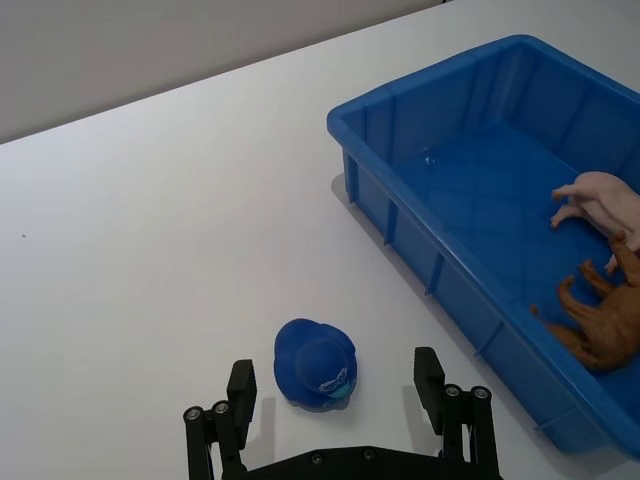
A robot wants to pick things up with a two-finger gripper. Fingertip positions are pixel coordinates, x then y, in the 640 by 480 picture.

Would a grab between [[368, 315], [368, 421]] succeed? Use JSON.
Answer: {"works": false, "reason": "slips"}

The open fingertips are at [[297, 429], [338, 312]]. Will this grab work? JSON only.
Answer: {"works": true}

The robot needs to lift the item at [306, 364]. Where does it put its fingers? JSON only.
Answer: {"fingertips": [[255, 379], [373, 350]]}

